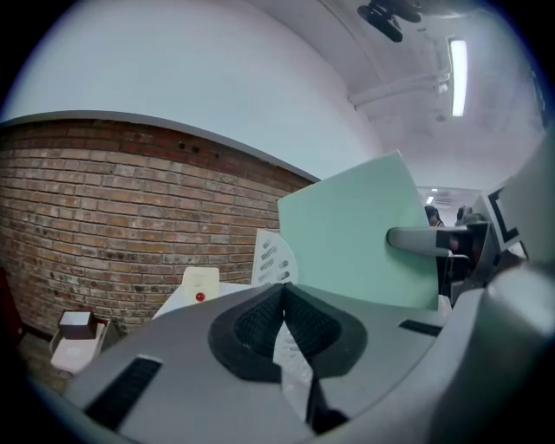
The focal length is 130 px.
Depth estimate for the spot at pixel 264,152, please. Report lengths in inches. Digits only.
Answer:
26.0
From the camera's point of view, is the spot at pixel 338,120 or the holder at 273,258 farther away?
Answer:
spot at pixel 338,120
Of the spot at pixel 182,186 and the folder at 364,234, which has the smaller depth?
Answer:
folder at 364,234
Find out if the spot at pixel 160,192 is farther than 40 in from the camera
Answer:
no
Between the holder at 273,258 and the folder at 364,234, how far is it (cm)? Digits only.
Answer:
15.5
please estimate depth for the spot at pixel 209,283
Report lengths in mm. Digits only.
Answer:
397
